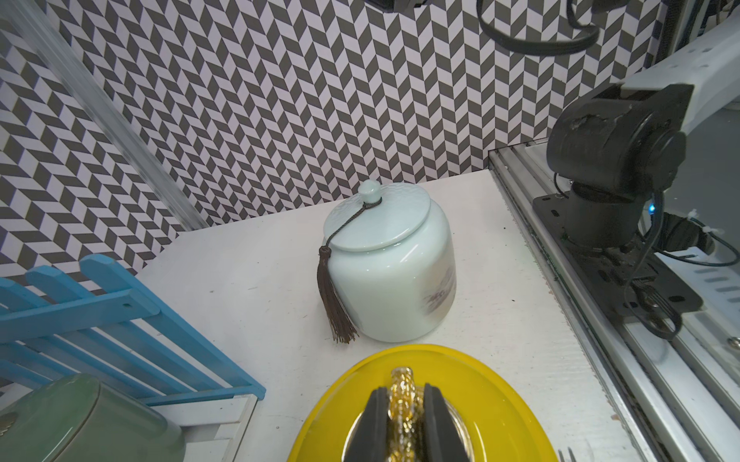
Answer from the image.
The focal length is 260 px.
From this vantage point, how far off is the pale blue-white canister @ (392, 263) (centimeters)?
19.9

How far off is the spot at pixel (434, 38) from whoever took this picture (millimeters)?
430

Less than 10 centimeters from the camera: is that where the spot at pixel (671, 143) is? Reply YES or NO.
NO

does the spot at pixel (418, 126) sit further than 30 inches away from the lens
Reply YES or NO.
NO

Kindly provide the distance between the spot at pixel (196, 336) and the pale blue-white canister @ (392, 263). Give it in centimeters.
15.8

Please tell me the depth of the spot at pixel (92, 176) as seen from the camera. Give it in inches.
18.7

